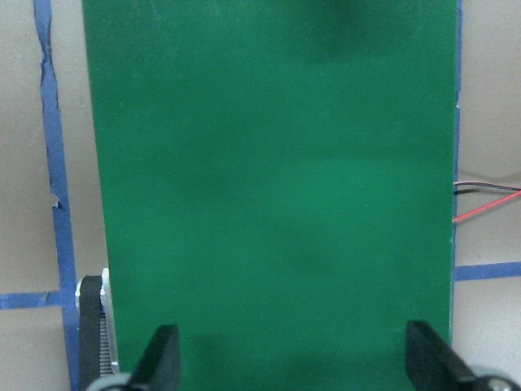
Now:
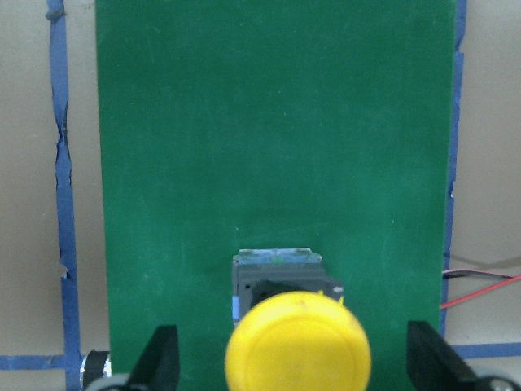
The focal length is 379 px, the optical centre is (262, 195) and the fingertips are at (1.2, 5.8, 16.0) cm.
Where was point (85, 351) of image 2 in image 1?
[80, 279]
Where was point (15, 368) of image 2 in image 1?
[8, 307]
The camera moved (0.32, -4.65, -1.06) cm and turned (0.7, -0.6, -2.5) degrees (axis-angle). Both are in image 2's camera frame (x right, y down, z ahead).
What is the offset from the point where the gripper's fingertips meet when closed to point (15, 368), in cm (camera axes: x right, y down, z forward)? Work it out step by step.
Same point in image 1: (8, 307)
Lens distortion: small
With the camera's turn undone = (8, 307) rotated by (-0.7, 0.6, 2.5) degrees = (8, 300)
Shift in y = 300 - 368 = -68 px
Pixels from centre = 300 - 195 = 105 px
Depth = (focal length · move down - pixels from centre · move ahead) / shift = (379 · (-4.65) - 105 · (-1.06)) / (-68) = (-1762.35 - (-111.3)) / (-68) = -1651.05 / (-68) = 24.3 cm
Right of the camera ≈ -16.0 cm
Down from the camera ≈ 11.2 cm
Offset = (right, down, depth) - fingertips = (-16.0, 11.2, 24.3) - (1.2, 5.8, 16.0) = (-17.2, 5.4, 8.3) cm
If I closed now, would that point be between the fingertips? no
